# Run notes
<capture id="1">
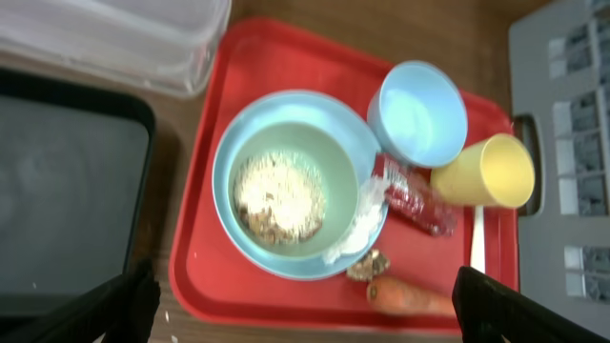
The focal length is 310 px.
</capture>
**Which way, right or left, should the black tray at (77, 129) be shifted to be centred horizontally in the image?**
right

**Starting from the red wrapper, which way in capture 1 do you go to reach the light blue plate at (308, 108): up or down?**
up

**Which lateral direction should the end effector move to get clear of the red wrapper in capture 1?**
left

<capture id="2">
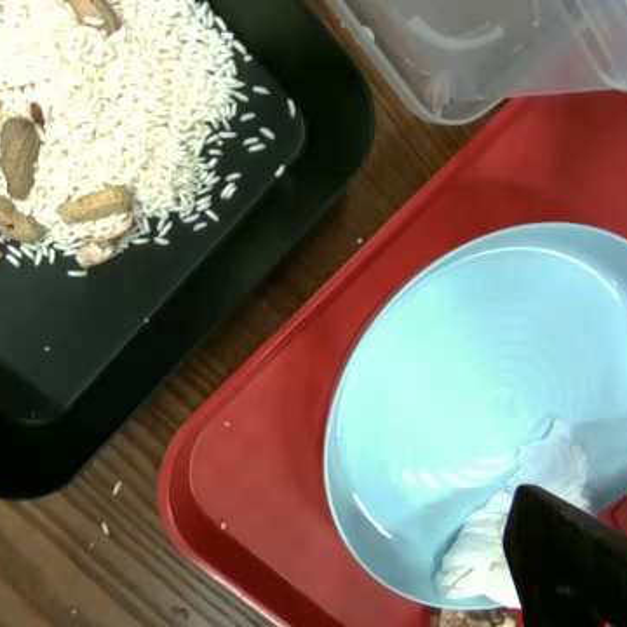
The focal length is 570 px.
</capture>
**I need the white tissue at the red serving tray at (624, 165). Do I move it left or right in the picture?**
right

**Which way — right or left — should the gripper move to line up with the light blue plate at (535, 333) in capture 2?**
right

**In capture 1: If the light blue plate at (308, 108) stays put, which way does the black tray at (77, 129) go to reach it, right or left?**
right

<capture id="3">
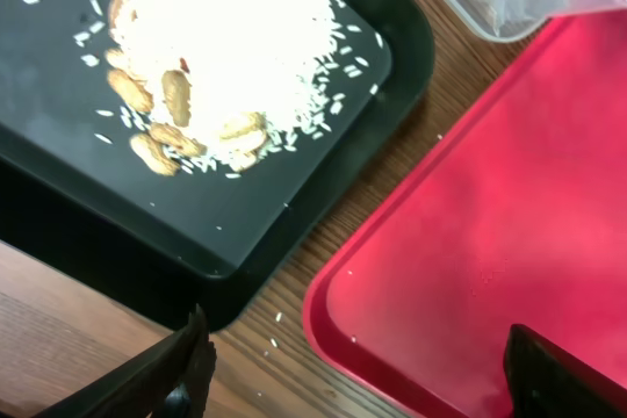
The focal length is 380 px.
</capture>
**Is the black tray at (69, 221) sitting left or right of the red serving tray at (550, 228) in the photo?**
left

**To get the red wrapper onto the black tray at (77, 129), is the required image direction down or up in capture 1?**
up

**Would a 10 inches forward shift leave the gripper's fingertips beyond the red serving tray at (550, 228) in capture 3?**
yes

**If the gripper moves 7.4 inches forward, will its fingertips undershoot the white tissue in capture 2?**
no

